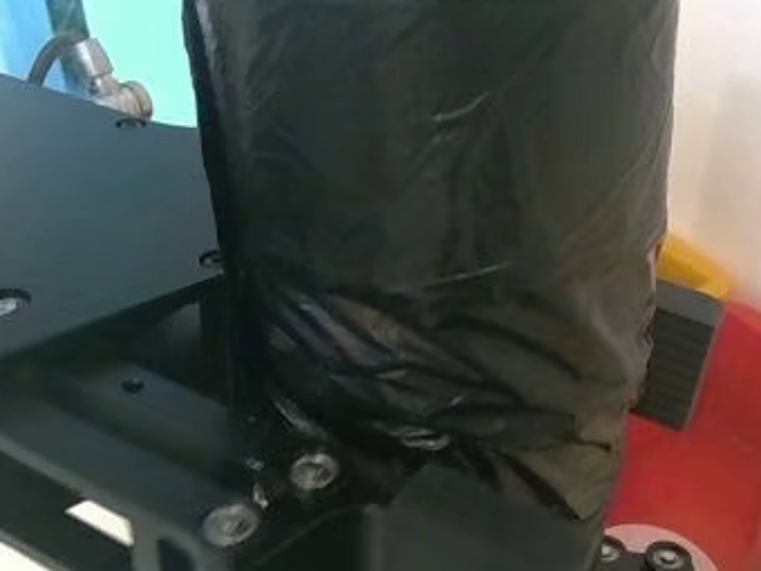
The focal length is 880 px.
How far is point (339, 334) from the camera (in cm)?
9.1
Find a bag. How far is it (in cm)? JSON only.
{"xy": [453, 148], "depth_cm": 7.6}
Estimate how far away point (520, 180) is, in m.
0.079
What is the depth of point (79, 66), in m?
0.174
